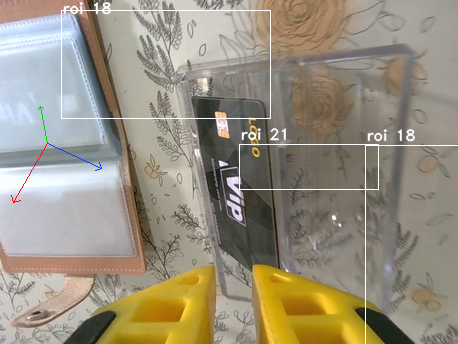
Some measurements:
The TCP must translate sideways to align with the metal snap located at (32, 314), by 4.4 inches to the left.
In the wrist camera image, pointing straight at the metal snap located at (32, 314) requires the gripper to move down.
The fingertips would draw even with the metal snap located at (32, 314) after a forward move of 1.5 inches.
